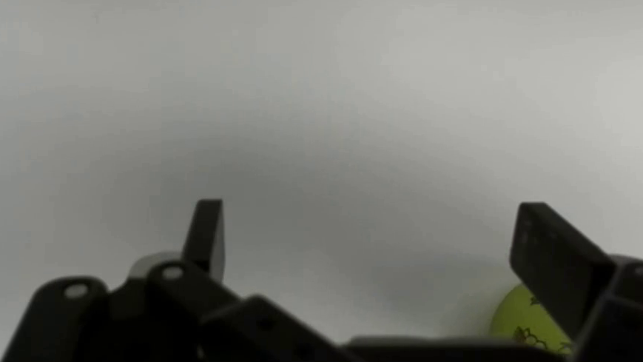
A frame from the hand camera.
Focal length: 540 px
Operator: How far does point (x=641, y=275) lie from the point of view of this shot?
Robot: 12.2 cm
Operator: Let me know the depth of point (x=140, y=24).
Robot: 30.2 cm
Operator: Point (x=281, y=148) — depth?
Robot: 33.1 cm
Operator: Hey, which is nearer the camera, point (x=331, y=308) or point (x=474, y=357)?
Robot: point (x=474, y=357)
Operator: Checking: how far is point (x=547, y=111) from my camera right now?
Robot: 34.9 cm
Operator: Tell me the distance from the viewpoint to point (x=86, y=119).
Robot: 31.1 cm
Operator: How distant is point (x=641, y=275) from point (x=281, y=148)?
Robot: 23.1 cm
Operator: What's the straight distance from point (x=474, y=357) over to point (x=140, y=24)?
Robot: 27.1 cm
